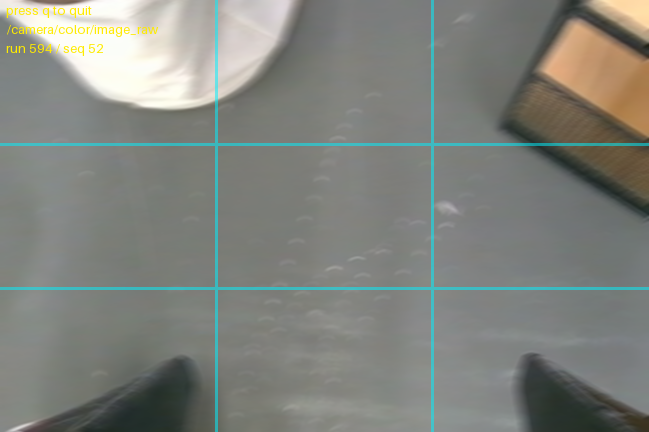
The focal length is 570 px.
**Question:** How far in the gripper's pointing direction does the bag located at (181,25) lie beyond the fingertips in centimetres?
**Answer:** 18.6 cm ahead.

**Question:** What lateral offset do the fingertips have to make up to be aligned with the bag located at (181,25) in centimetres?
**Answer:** Something like 8.4 cm left.

